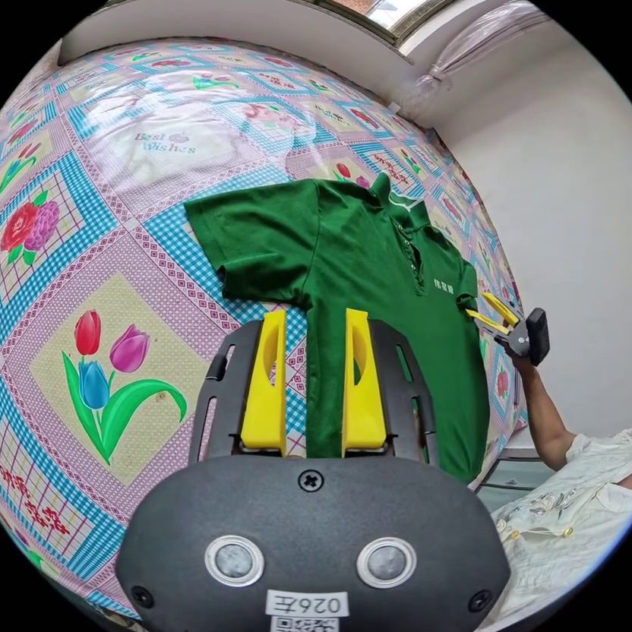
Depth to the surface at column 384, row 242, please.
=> Roughly 40.6 centimetres.
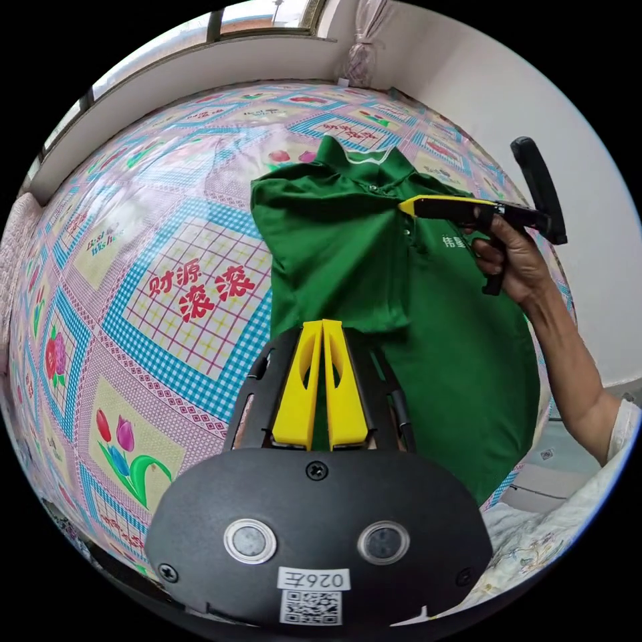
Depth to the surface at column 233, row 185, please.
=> Roughly 23.1 centimetres.
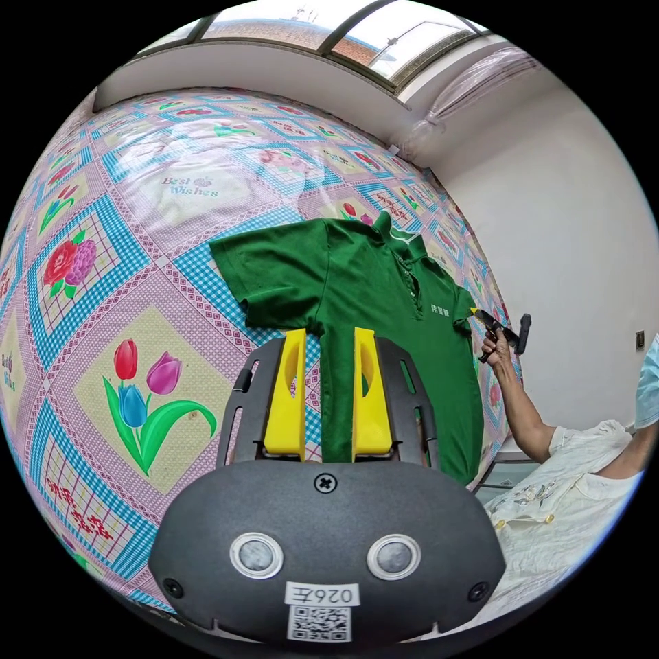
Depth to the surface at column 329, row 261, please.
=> Roughly 33.4 centimetres.
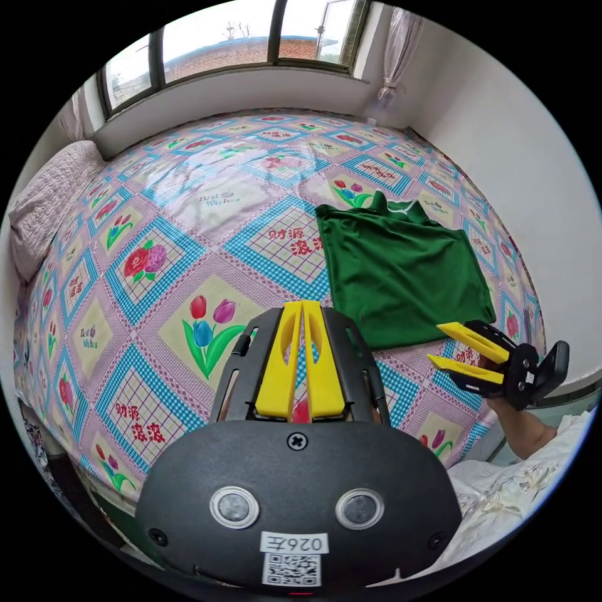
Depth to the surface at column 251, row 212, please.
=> Roughly 40.1 centimetres.
